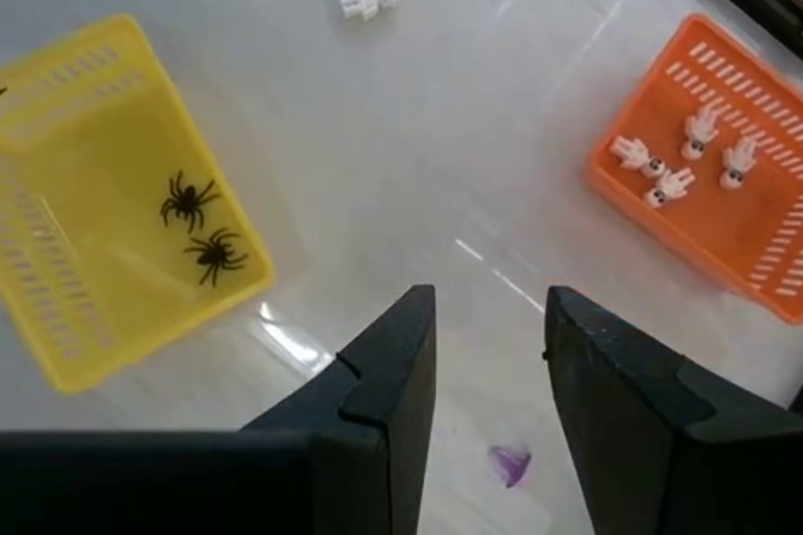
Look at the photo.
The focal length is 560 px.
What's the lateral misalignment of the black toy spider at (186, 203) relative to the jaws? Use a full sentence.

The side-to-side move that centers the gripper on the black toy spider at (186, 203) is 6.4 inches to the left.

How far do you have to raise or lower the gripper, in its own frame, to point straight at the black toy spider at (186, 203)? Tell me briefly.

It's 1.7 inches down.

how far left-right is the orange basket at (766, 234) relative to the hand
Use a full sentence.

Laterally, the orange basket at (766, 234) lies away from the gripper tips by 7.6 inches to the right.

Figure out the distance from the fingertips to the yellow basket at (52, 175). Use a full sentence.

From the fingertips, the distance to the yellow basket at (52, 175) comes to 12.2 inches.

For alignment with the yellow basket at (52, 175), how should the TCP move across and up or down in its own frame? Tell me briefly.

You'd move 9.2 inches to the left and 1.1 inches down.

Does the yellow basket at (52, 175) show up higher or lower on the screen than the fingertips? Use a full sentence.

The yellow basket at (52, 175) is higher in the photo.

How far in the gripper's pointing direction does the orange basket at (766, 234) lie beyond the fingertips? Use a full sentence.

Looking down the gripper's axis, the fingertips are behind the orange basket at (766, 234) by 9.4 inches.

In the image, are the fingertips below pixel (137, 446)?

No.

